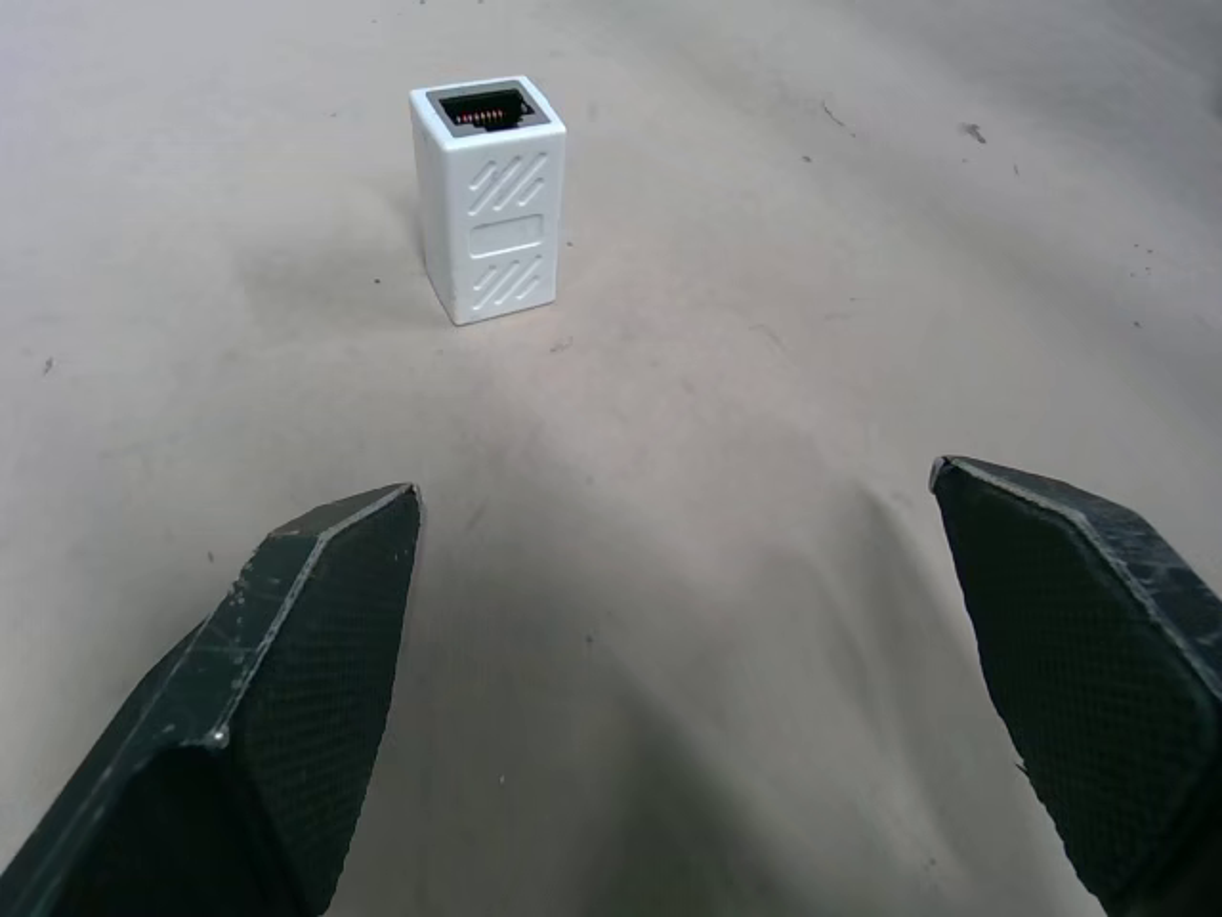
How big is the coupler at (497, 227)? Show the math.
Actual size ≈ 3.8 cm
Opposite edges: (484, 81), (506, 315)
Size in pixels = √((506 − 484)² + (315 − 81)²) = 235 px
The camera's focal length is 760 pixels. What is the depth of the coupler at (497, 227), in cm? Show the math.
Depth = focal length × actual size ÷ size in pixels = 760 × 3.8 ÷ 235 = 12.3 cm
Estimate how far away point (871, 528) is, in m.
0.12
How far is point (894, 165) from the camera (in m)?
0.18
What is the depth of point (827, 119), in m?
0.20
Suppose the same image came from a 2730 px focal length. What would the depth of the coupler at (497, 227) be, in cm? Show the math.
Depth = focal length × actual size ÷ size in pixels = 2730 × 3.8 ÷ 235 = 44.1 cm
